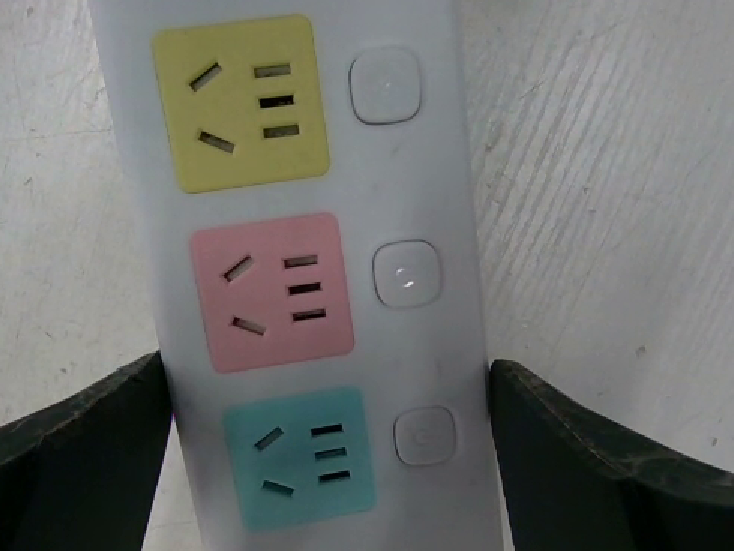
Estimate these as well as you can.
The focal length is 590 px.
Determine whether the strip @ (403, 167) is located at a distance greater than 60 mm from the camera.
yep

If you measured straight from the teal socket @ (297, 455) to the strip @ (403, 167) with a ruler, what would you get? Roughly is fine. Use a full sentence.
The estimated distance from the strip @ (403, 167) to the teal socket @ (297, 455) is 72 mm.

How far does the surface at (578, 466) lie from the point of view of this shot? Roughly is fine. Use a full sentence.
The range from the camera to the surface at (578, 466) is 89 mm.

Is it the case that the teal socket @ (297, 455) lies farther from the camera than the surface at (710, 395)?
nope

